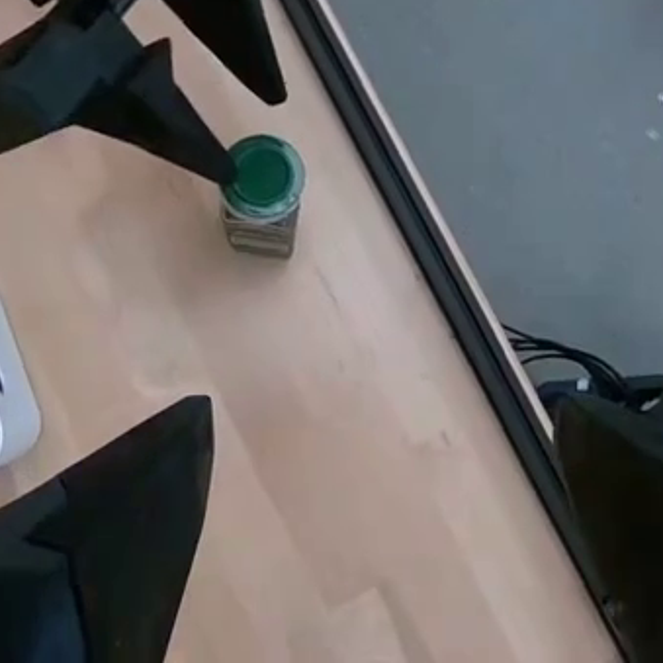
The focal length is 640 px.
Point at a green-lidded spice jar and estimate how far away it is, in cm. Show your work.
Position in the image: (263, 194)
Opposite edges: (223, 188), (300, 200)
Apparent size = sqrt((300 - 223)^2 + (200 - 188)^2) = 78 px
True size ≈ 4.0 cm
Distance = focal length * true size / apparent size = 640 * 4.0 / 78 = 32.8 cm
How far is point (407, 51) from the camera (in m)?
1.331
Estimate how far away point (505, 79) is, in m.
1.339
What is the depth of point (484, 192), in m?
1.303
